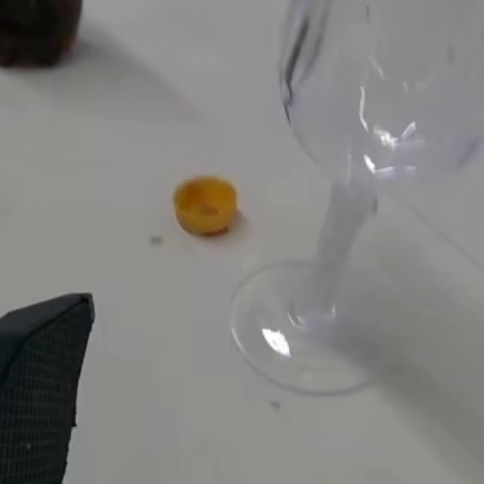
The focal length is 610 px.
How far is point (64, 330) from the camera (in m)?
0.09
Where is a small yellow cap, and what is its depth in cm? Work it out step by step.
Location: (206, 198)
Endpoints: (175, 205), (235, 205)
Apparent size = 235 - 175 = 60 px
Physical size ~ 2.8 cm
Distance from the camera = focal length * physical size / apparent size = 610 * 2.8 / 60 = 28.5 cm
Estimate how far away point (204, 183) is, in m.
0.29
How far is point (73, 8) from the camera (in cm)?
34.3
